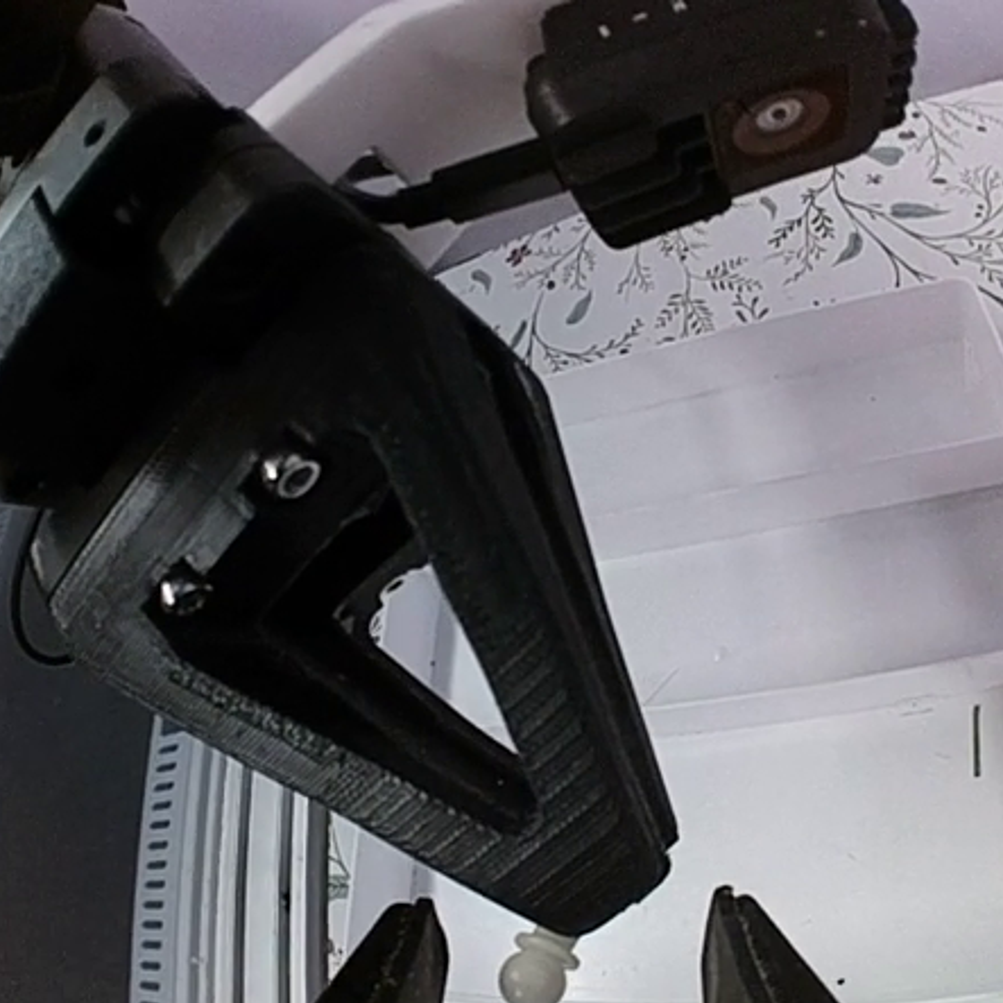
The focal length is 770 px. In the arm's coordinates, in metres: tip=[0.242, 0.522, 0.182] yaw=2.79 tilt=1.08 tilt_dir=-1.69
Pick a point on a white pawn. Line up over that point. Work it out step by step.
White pawn: at (533, 974)
Spot straight below the gripper: (568, 933)
Offset right in the picture: about 0.000 m
Offset up in the picture: about -0.005 m
Picture right, in the arm's axes = (cos(yaw), sin(yaw)) = (cos(2.79), sin(2.79)) = (-0.939, 0.344)
Picture up, in the arm's axes = (-sin(yaw), cos(yaw)) = (-0.344, -0.939)
Move = offset right * picture right + offset up * picture up = 0.000 * (-0.939, 0.344) + (-0.005) * (-0.344, -0.939) = (0.002, 0.005) m
Goal = tip + move = (0.242, 0.522) + (0.002, 0.005) = (0.244, 0.527) m
Length of the move = sqrt(0.002^2 + 0.005^2) = 0.005 m
Lined up before the move (within 0.02 m)? 0.005 < 0.02, so yes
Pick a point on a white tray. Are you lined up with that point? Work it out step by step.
White tray: at (834, 542)
Spot straight below the gripper: (568, 933)
Offset right in the picture: about 0.044 m
Offset up in the picture: about 0.149 m
Picture right, in the arm's axes = (cos(yaw), sin(yaw)) = (cos(2.79), sin(2.79)) = (-0.939, 0.344)
Picture up, in the arm's axes = (-sin(yaw), cos(yaw)) = (-0.344, -0.939)
Move = offset right * picture right + offset up * picture up = 0.044 * (-0.939, 0.344) + 0.149 * (-0.344, -0.939) = (-0.093, -0.125) m
Goal = tip + move = (0.242, 0.522) + (-0.093, -0.125) = (0.149, 0.397) m
Length of the move = sqrt((-0.093)^2 + (-0.125)^2) = 0.156 m
Lined up (within 0.02 m)? 0.156 >= 0.02, so no
